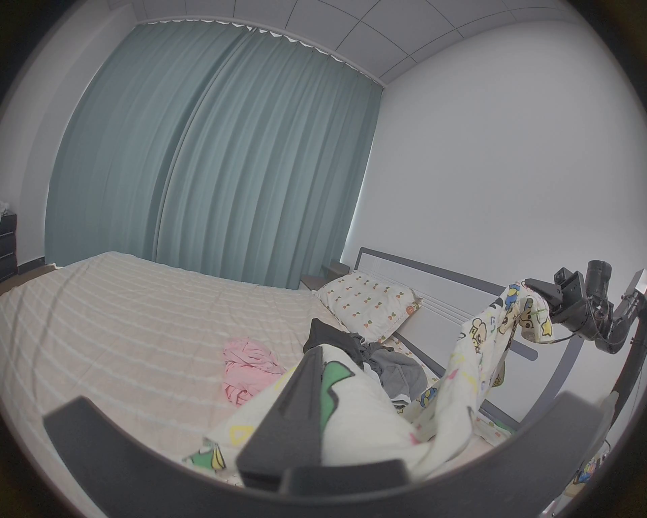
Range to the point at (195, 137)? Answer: 1.023 metres
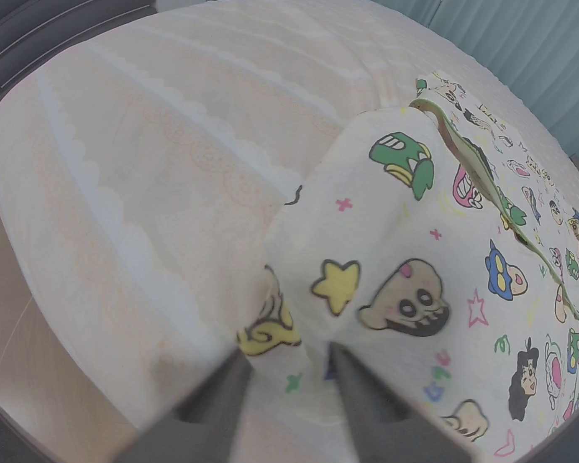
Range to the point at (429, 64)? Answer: 0.298 metres
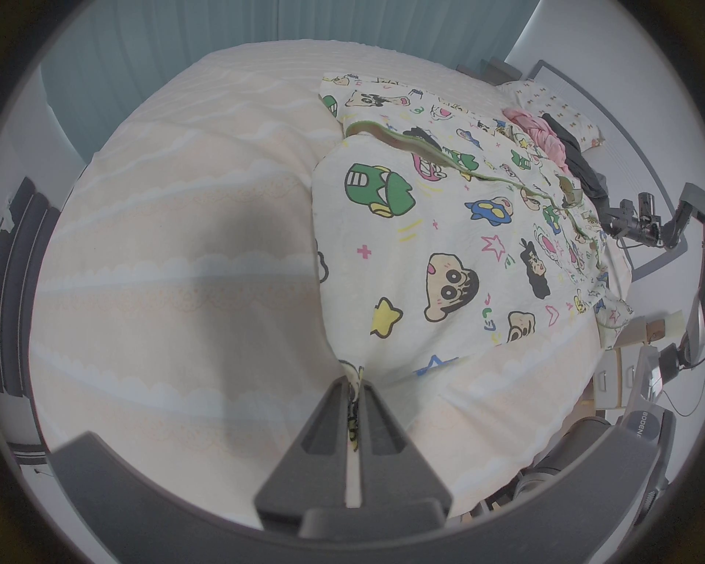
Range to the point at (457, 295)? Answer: 0.114 metres
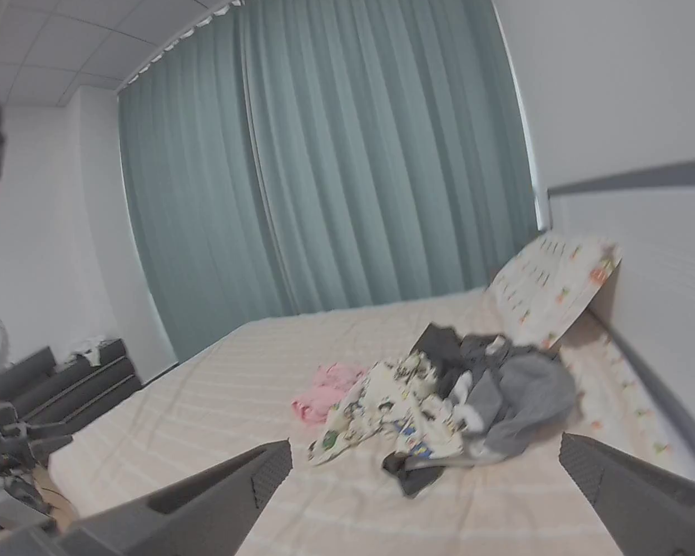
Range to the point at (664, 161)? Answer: 0.291 metres
